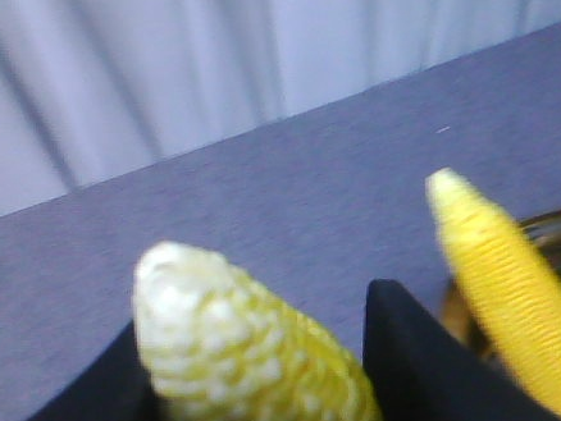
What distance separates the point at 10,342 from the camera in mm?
550

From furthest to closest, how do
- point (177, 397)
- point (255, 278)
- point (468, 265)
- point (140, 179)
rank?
point (140, 179) > point (255, 278) > point (468, 265) > point (177, 397)

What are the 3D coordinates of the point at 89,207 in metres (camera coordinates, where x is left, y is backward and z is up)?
(0.192, -0.637, 0.003)

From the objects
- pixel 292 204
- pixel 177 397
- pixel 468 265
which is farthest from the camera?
pixel 292 204

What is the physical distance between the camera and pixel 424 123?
2.179 ft

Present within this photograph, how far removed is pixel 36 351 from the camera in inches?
21.34

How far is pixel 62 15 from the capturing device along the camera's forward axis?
0.51m

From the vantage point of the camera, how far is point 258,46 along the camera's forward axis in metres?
0.62

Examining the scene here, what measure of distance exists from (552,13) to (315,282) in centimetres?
44.8

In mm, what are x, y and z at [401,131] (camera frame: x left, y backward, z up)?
(-126, -661, 83)

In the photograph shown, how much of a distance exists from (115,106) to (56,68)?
0.248ft

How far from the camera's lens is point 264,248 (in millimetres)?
584

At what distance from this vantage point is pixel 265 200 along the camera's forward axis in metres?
0.62

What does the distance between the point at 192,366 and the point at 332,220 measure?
51.1 cm

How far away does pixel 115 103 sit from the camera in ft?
1.98

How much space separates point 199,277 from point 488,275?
279mm

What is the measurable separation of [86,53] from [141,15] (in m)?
0.06

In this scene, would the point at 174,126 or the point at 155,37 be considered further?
the point at 174,126

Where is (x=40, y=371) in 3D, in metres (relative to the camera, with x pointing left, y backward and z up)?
(0.196, -0.530, -0.131)

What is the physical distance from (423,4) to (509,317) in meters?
0.41

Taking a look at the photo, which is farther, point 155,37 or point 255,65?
point 255,65

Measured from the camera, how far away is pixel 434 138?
64.9 centimetres
